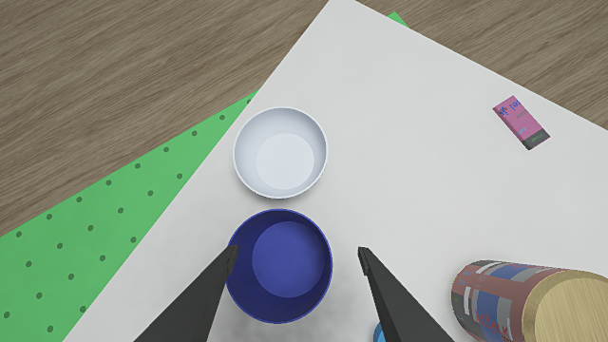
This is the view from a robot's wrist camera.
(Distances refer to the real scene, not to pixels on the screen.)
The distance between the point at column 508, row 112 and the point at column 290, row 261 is 0.276m.
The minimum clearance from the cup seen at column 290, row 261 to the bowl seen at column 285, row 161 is 0.014m.
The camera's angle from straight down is 14 degrees.
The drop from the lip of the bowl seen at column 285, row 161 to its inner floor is 0.036m.
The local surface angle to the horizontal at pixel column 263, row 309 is 88 degrees.
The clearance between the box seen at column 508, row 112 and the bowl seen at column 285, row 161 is 0.188m.
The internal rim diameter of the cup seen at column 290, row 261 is 0.081m.
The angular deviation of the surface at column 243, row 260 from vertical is 5 degrees.
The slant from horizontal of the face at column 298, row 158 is 0 degrees.
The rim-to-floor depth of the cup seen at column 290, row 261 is 0.070m.
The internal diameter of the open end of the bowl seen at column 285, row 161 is 0.089m.
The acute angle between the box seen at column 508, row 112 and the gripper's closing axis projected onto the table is 58 degrees.
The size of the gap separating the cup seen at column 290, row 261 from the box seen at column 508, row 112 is 0.231m.
